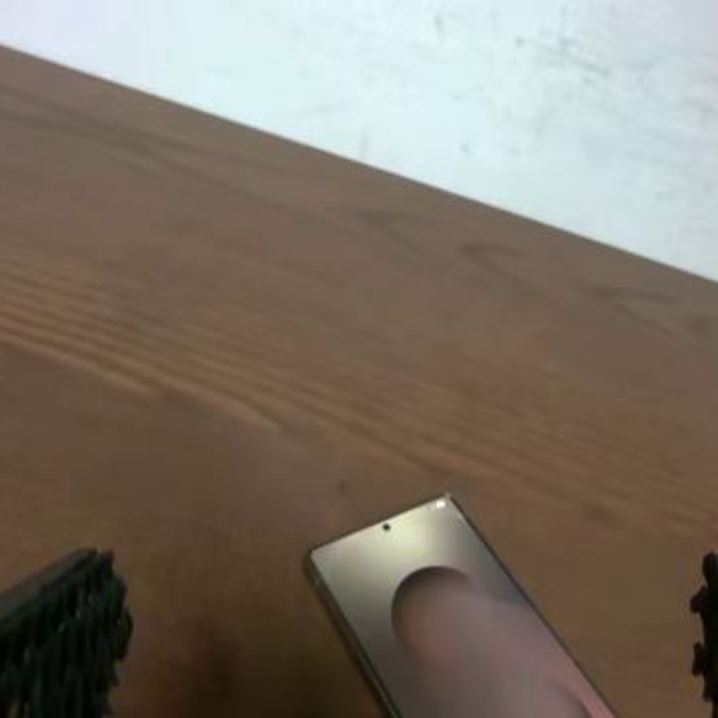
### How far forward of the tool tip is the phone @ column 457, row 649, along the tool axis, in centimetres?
10.4 centimetres.

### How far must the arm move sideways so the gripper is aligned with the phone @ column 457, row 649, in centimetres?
Right: 1.3 centimetres.

